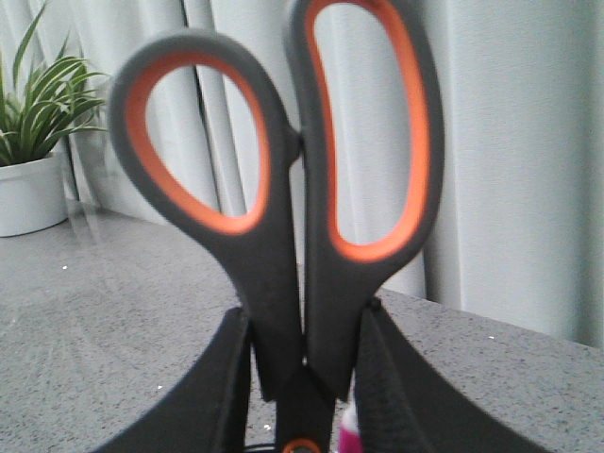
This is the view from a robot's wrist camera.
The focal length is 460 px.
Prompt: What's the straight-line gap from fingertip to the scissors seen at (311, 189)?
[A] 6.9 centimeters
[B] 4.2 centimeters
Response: [B]

